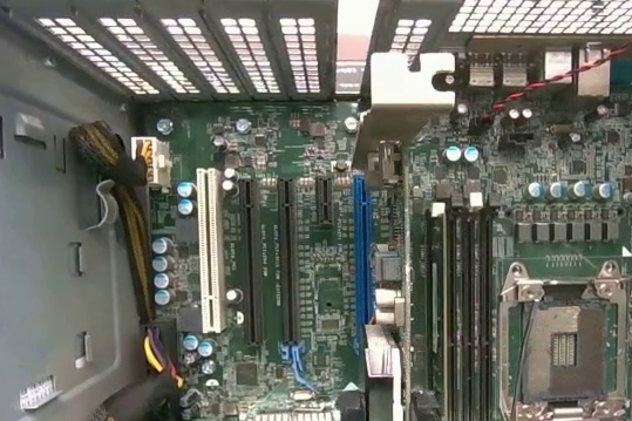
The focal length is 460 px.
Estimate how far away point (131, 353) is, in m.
0.238
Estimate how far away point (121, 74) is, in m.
0.203
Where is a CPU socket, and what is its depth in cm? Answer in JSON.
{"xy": [570, 389], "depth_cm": 26.7}
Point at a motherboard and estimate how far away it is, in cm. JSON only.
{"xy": [523, 214], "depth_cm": 26.1}
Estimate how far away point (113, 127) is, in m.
0.225
